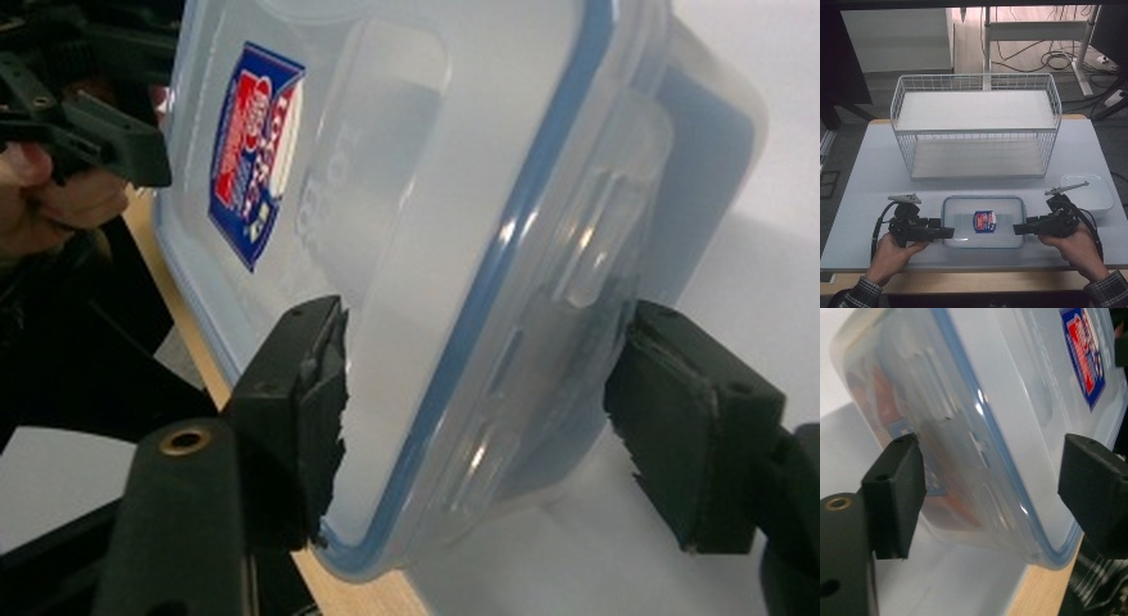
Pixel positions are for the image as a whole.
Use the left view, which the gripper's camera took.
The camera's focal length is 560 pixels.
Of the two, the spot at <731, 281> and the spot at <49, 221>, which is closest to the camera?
the spot at <731, 281>
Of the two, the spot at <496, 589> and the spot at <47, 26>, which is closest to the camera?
the spot at <496, 589>
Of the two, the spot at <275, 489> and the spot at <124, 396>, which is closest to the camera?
the spot at <275, 489>
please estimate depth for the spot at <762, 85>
15.6 centimeters
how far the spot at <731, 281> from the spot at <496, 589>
10.5 centimeters
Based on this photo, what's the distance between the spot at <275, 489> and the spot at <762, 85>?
16.9 centimeters
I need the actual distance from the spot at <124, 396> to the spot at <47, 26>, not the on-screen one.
30.5 centimeters
